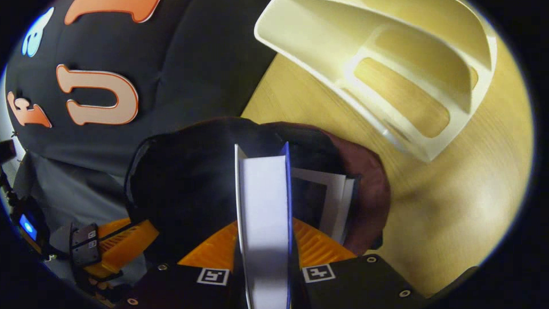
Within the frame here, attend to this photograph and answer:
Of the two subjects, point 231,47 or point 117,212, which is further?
point 117,212

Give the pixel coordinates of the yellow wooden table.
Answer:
(463, 191)

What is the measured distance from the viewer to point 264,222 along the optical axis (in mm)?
112

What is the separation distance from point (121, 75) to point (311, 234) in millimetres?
522

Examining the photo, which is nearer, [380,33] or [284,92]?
[380,33]

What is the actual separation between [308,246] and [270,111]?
0.42 meters

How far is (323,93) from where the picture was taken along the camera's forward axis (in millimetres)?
335

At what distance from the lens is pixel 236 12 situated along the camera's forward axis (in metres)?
0.29

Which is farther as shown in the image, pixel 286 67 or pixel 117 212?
pixel 117 212

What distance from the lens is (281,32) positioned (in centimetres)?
18.2

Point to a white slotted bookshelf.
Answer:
(377, 19)

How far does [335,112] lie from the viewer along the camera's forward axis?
312 mm

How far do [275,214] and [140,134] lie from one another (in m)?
0.57

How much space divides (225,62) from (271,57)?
0.14 meters

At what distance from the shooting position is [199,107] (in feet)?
1.70

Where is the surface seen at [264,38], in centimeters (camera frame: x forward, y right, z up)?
(18.2, -0.9, 16.1)

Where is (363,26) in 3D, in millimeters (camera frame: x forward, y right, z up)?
(192, 148, 221)

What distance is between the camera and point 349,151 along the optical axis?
0.24 metres

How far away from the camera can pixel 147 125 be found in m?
0.46
